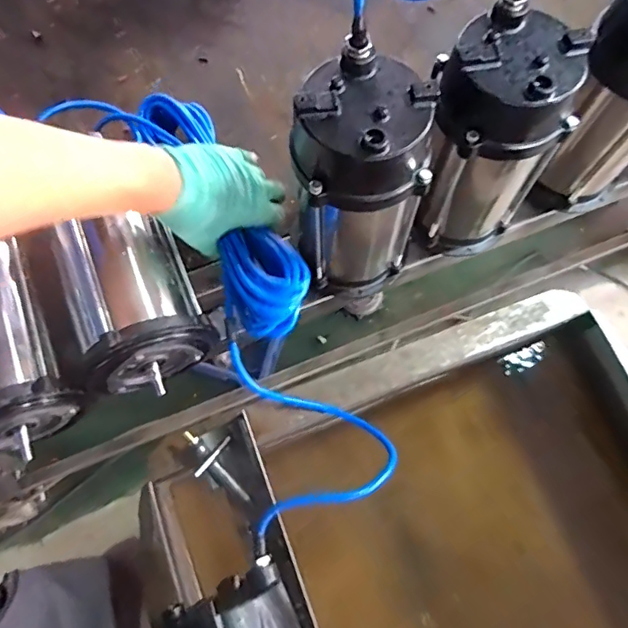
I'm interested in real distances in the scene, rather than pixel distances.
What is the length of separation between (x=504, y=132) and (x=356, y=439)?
1.445 feet

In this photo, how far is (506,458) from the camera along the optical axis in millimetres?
740

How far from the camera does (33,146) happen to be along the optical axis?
1.179 ft

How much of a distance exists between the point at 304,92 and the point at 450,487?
0.58m

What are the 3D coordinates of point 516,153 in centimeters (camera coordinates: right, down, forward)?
(18.2, -14.5, 46.0)

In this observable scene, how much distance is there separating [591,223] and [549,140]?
1.15 m

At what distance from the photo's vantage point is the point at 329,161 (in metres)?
0.41

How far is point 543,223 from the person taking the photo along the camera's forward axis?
26.88 inches

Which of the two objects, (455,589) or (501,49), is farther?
(455,589)

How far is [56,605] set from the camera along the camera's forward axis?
536 mm

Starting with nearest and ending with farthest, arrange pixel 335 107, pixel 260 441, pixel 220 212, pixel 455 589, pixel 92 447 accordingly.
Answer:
pixel 335 107 → pixel 220 212 → pixel 260 441 → pixel 455 589 → pixel 92 447

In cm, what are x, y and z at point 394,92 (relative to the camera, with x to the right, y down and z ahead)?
(6.5, -18.0, 41.2)

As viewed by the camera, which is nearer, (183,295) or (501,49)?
(501,49)

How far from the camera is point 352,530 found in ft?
2.41

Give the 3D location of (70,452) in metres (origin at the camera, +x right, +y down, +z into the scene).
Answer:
(-0.540, 0.305, 1.157)

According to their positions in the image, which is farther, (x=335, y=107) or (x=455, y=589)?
(x=455, y=589)

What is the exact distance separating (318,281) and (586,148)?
0.34m

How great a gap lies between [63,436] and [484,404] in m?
0.91

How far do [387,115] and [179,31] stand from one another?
51.2 centimetres

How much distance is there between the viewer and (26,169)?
0.35 metres

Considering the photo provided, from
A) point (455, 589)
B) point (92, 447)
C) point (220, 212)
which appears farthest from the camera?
point (92, 447)

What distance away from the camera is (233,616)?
1.386 ft

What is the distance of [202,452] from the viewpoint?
54.0 centimetres
